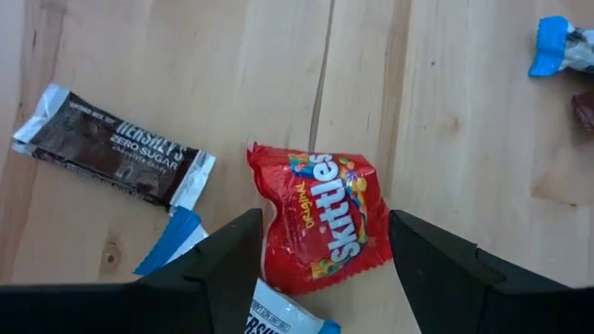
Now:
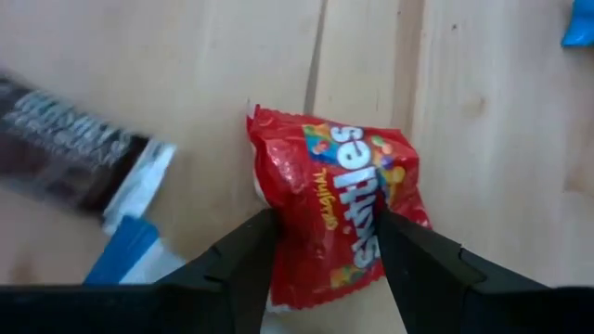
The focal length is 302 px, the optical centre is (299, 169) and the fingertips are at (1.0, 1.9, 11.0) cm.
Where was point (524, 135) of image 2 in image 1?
[494, 150]
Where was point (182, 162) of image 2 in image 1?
[219, 168]
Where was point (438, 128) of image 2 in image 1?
[418, 144]
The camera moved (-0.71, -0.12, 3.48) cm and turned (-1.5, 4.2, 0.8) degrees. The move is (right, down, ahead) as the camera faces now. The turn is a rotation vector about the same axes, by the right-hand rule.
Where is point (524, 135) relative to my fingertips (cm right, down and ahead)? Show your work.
Same point in image 1: (494, 150)
Lens distortion: small
With the camera's turn undone = (494, 150) rotated by (1.5, -4.2, -0.8) degrees = (464, 141)
Parallax in x = 464 - 524 = -60 px
Pixels from centre = 464 - 299 = 165 px
Depth = (focal length * move right - pixels from centre * move ahead) / parallax = (302 * (-0.71) - 165 * 3.48) / (-60) = (-214.42 - 574.2) / (-60) = -788.62 / (-60) = 13.1 cm
Right of the camera = (x - centre x) * depth / focal length = (524 - 299) * 13.1 / 302 = 9.8 cm
Down from the camera = (y - centre y) * depth / focal length = (135 - 169) * 13.1 / 302 = -1.5 cm
Offset = (right, down, depth) - fingertips = (9.8, -1.5, 13.1) - (1.0, 1.9, 11.0) = (8.8, -3.4, 2.1) cm
Would closing now pinch that exact spot? no
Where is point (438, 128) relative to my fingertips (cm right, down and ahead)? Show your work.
Same point in image 1: (418, 144)
Lens distortion: small
With the camera's turn undone = (418, 144) rotated by (1.5, -4.2, -0.8) degrees = (393, 135)
Parallax in x = 393 - 438 = -45 px
Pixels from centre = 393 - 299 = 94 px
Depth = (focal length * move right - pixels from centre * move ahead) / parallax = (302 * (-0.71) - 94 * 3.48) / (-45) = (-214.42 - 327.12) / (-45) = -541.54 / (-45) = 12.0 cm
Right of the camera = (x - centre x) * depth / focal length = (438 - 299) * 12.0 / 302 = 5.5 cm
Down from the camera = (y - centre y) * depth / focal length = (128 - 169) * 12.0 / 302 = -1.6 cm
Offset = (right, down, depth) - fingertips = (5.5, -1.6, 12.0) - (1.0, 1.9, 11.0) = (4.5, -3.5, 1.0) cm
Would closing now pinch that exact spot? no
